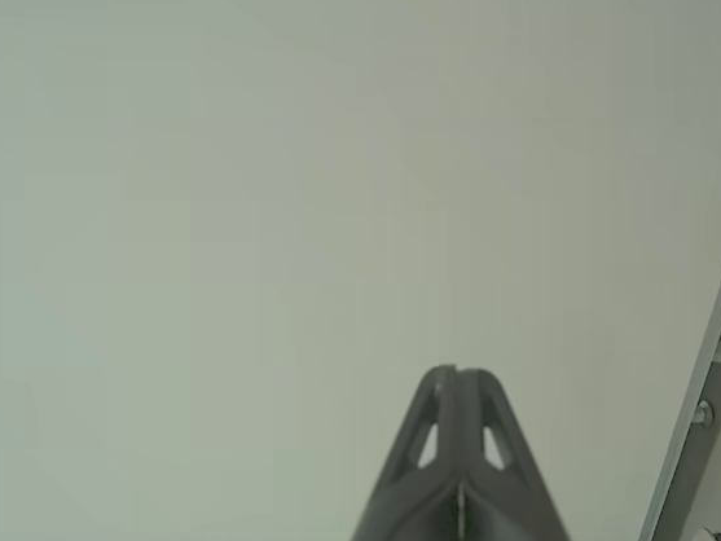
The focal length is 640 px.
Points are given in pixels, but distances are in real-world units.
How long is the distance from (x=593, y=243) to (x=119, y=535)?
673mm

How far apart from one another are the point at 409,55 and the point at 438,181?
119 millimetres

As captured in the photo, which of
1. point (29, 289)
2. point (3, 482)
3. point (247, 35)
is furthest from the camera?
point (3, 482)

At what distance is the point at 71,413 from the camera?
726 millimetres

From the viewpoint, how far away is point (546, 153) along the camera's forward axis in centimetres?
62.3

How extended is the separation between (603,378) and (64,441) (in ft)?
2.06

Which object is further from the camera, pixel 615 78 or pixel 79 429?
pixel 79 429

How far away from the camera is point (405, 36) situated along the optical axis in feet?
1.92

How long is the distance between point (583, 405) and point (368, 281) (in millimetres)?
310

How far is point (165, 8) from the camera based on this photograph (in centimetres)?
57.5

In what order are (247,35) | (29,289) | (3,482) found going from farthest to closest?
1. (3,482)
2. (29,289)
3. (247,35)

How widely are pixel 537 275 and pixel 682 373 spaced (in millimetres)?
236

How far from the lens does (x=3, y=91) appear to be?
59.6 cm

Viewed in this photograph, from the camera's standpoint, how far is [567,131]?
0.61 m

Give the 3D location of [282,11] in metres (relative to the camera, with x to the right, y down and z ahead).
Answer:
(-0.064, -0.221, 0.578)

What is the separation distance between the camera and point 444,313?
691 mm

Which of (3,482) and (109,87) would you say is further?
(3,482)

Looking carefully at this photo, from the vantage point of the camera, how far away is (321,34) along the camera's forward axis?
1.919ft

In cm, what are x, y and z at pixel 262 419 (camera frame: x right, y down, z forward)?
(-11.2, 17.4, 73.9)

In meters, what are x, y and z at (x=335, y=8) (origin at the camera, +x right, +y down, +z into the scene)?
(-0.019, -0.225, 0.577)

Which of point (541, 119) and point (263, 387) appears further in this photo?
point (263, 387)

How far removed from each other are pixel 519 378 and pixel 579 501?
226 millimetres

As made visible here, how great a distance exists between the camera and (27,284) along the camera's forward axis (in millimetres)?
666
